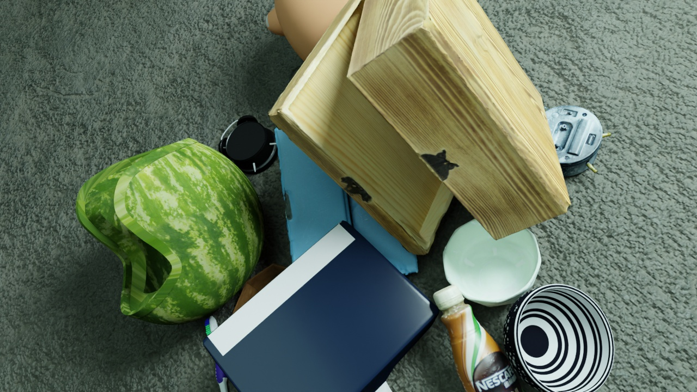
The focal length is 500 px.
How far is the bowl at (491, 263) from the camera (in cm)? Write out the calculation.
Edge pixels: (443, 263), (541, 263)
Physical size ~ 12.4 cm
Size in the image = 541 - 443 = 98 px
Depth = focal length * physical size / size in the image = 500 * 12.4 / 98 = 63.3 cm
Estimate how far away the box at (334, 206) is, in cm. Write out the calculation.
Edge pixels: (274, 134), (418, 269)
Physical size ~ 27.3 cm
Size in the image = sqrt((418 - 274)**2 + (269 - 134)**2) = 197 px
Depth = focal length * physical size / size in the image = 500 * 27.3 / 197 = 69.3 cm
